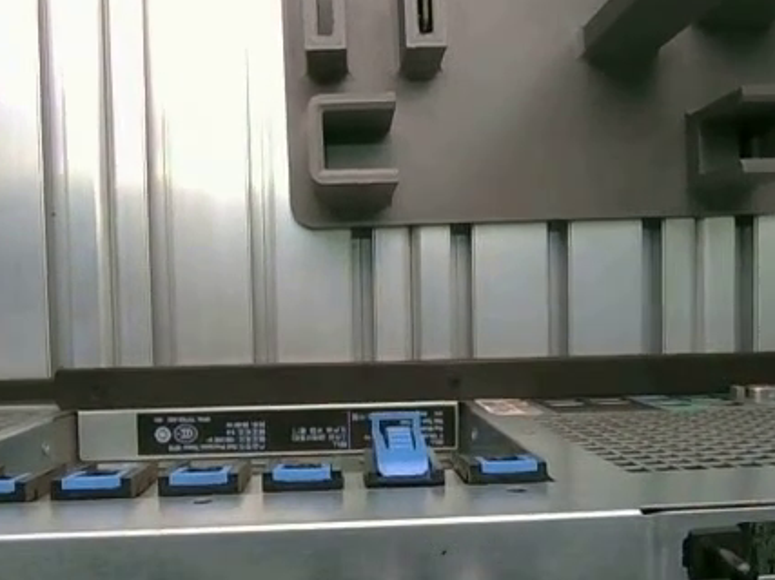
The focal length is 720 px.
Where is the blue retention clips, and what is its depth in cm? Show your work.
Position in the image: (206, 479)
Edge pixels: (158, 480), (249, 480)
Apparent size = 249 - 158 = 91 px
Physical size ≈ 1.8 cm
Depth = focal length * physical size / apparent size = 720 * 1.8 / 91 = 14.2 cm
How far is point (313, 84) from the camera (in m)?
0.28
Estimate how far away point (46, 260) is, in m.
0.28
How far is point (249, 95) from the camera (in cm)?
28.8
